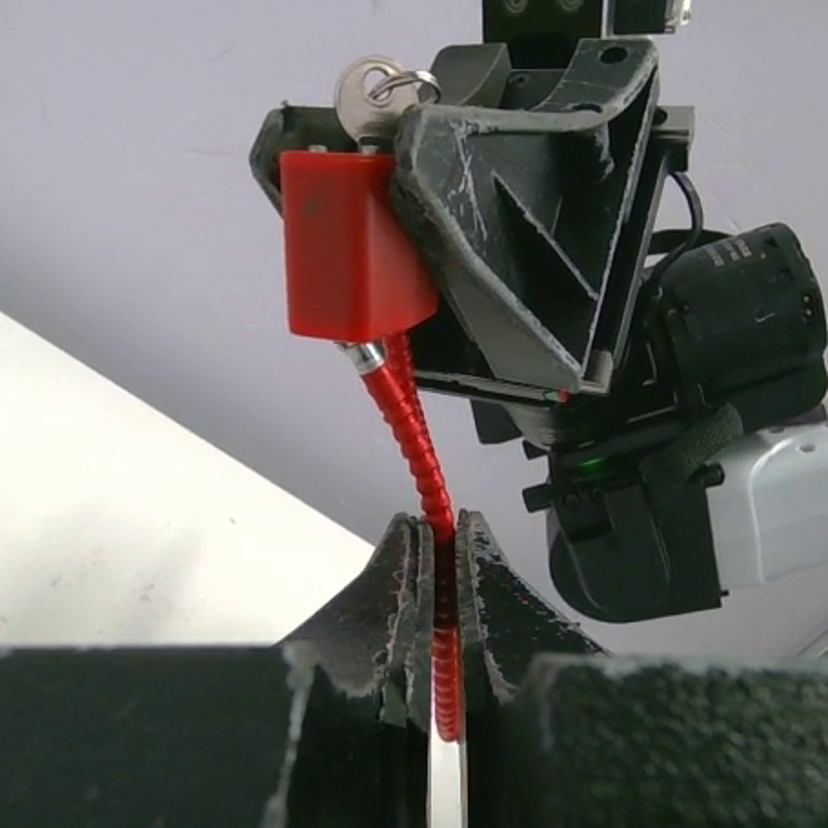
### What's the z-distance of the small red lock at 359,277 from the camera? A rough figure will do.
The distance from the camera to the small red lock at 359,277 is 12cm.

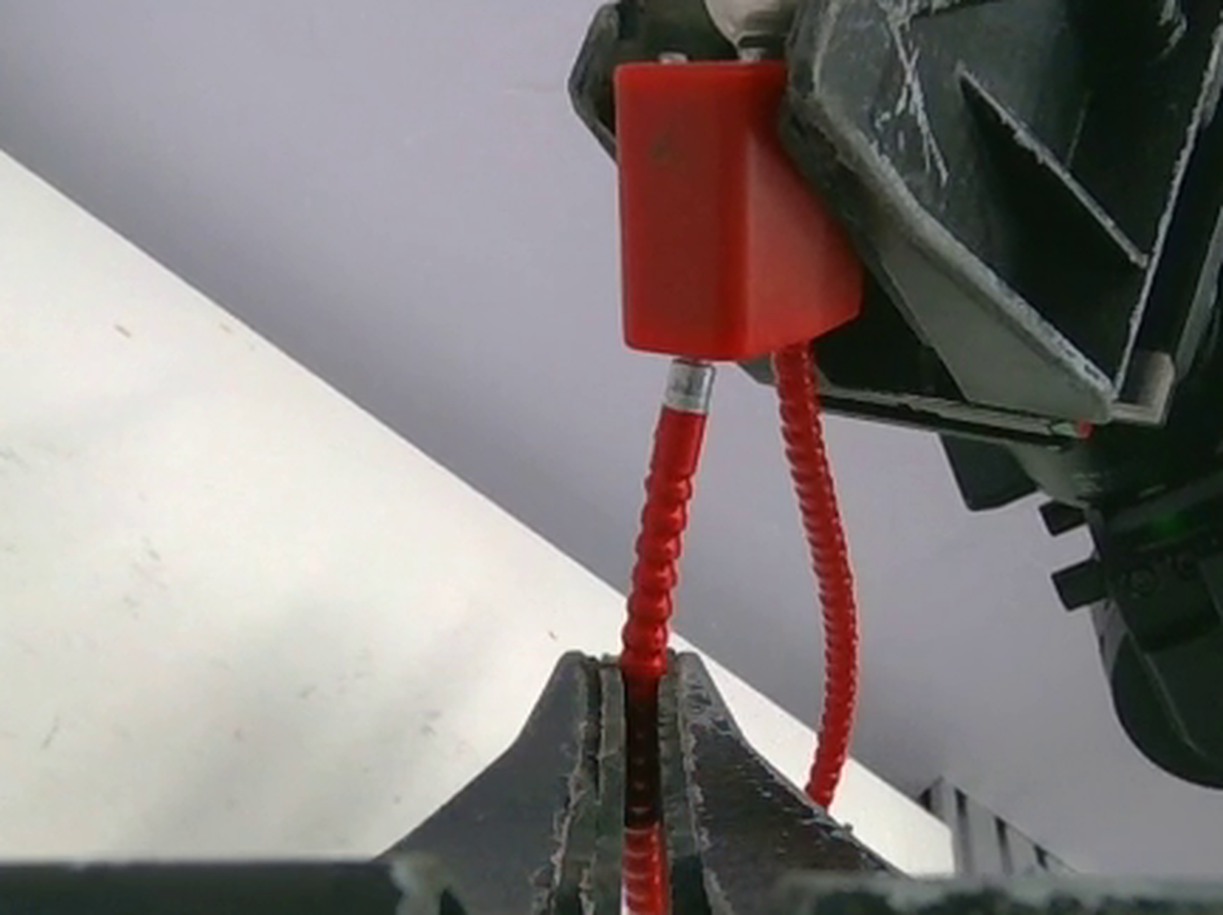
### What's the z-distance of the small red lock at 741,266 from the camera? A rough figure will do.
The distance from the camera to the small red lock at 741,266 is 12cm.

